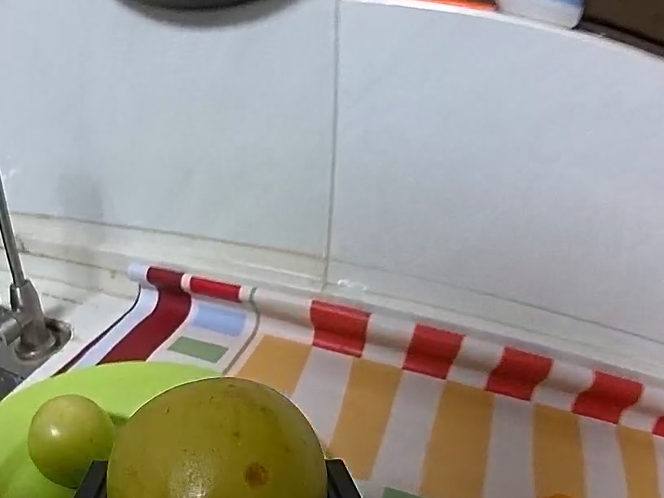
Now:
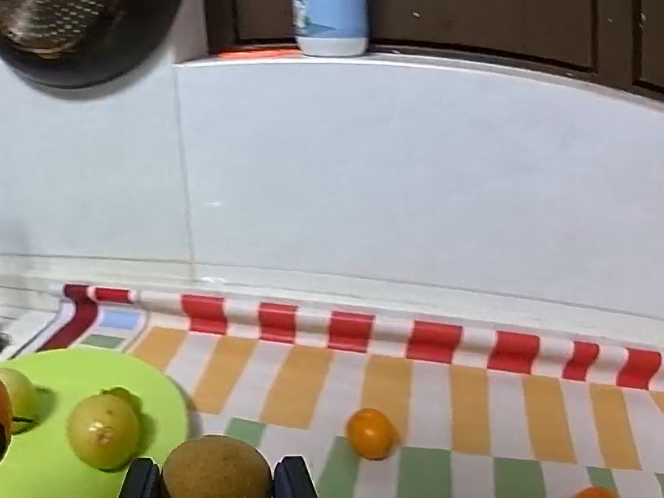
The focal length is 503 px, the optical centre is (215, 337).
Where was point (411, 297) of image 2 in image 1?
[593, 341]
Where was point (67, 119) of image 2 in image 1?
[174, 55]
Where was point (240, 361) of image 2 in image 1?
[385, 399]
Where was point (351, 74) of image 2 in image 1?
[565, 49]
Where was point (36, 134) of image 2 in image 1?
[127, 68]
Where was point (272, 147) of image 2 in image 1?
[461, 124]
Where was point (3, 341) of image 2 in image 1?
[62, 331]
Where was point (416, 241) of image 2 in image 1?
[611, 274]
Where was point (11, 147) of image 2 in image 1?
[91, 84]
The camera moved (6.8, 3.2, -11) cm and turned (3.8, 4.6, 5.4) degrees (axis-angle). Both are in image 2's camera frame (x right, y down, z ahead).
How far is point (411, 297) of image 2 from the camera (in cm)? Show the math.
In image 1: (593, 341)
Lens distortion: too large to triangulate
Depth by eye ≈ 40.6 cm
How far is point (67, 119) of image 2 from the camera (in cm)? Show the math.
In image 1: (174, 55)
Lens distortion: too large to triangulate
Depth by eye ≈ 42.9 cm
